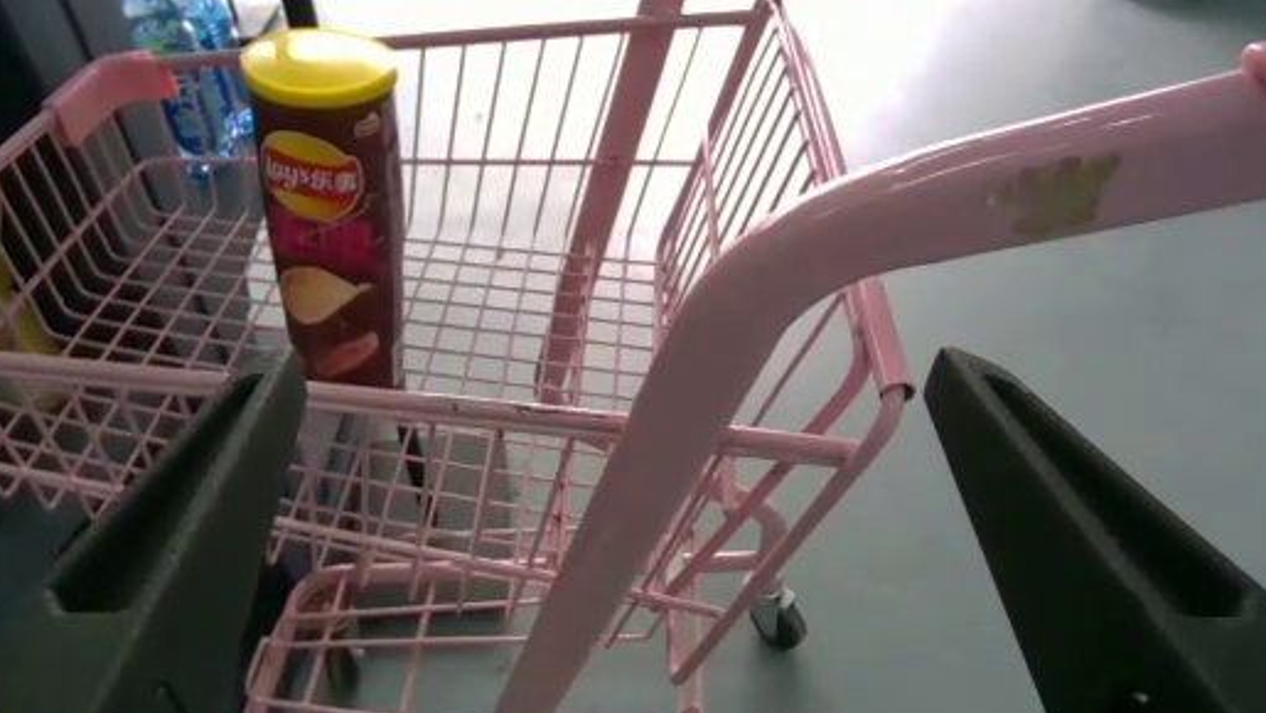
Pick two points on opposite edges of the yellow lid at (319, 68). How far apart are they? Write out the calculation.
True size ≈ 6.4 cm
Endpoints: (244, 68), (397, 68)
Size in pixels = 397 − 244 = 153 px
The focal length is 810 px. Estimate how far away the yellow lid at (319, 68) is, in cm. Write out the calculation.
Distance from the camera = focal length × true size ÷ size in pixels = 810 × 6.4 ÷ 153 = 33.9 cm
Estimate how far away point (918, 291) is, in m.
1.392
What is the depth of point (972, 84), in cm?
193.3
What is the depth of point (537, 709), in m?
0.396
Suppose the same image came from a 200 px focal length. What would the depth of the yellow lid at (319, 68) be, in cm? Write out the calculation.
Distance from the camera = focal length × true size ÷ size in pixels = 200 × 6.4 ÷ 153 = 8.4 cm
